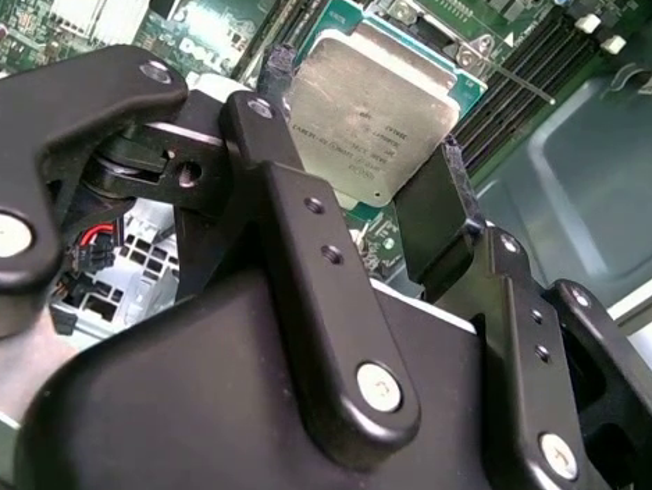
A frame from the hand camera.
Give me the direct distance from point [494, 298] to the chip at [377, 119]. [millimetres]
The distance is about 59 millimetres.
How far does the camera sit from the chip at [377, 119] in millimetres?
142 millimetres, roughly.
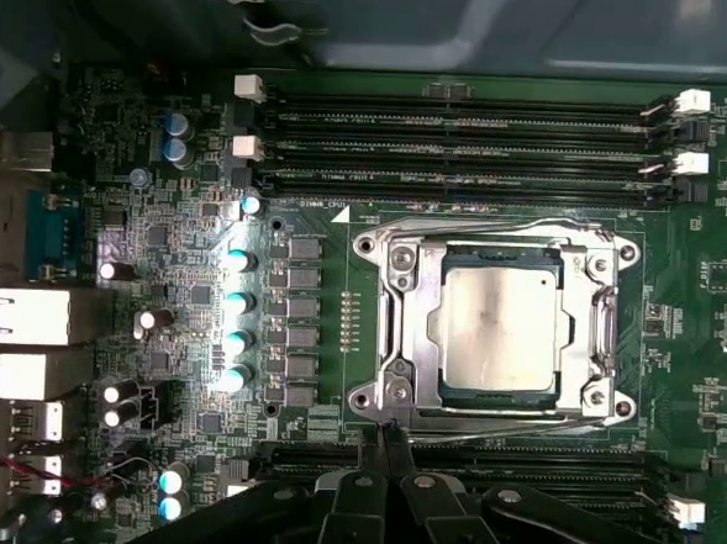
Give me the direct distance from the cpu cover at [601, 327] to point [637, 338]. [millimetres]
The distance is about 18 millimetres.
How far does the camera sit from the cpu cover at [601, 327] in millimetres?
170 millimetres, roughly.
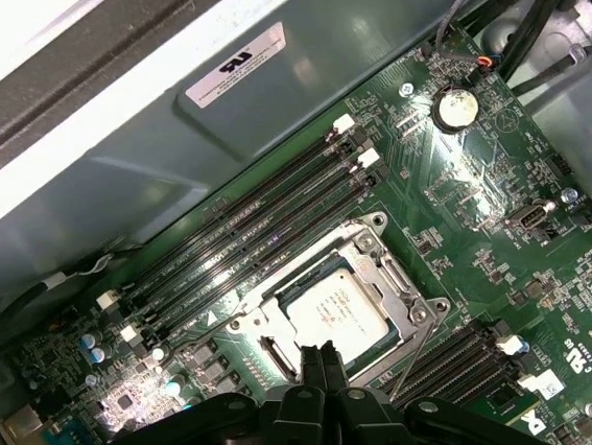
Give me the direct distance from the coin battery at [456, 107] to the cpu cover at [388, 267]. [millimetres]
The distance is about 89 millimetres.
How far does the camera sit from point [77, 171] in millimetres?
104 millimetres, roughly.
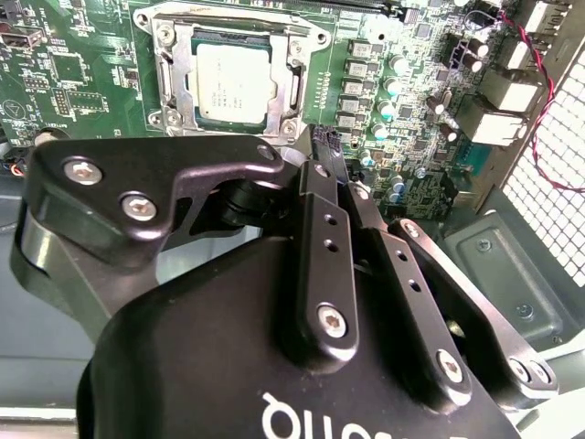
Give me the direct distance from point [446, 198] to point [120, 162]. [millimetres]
The distance is about 228 millimetres.
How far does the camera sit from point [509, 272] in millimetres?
184 millimetres, roughly.
